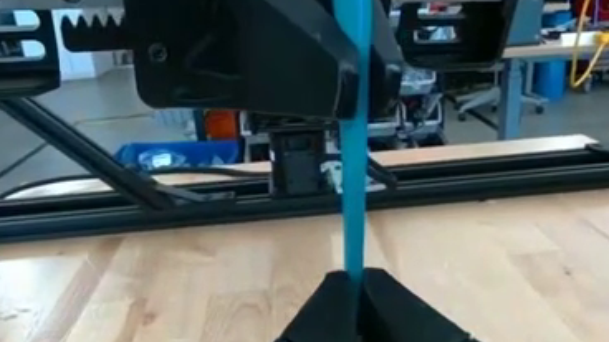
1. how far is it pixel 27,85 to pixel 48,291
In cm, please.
30.6 centimetres
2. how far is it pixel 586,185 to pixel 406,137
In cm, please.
156.7 centimetres
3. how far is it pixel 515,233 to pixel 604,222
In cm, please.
8.0 centimetres
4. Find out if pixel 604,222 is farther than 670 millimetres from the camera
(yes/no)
no
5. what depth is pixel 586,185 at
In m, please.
0.521 metres
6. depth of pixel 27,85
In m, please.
0.153 metres
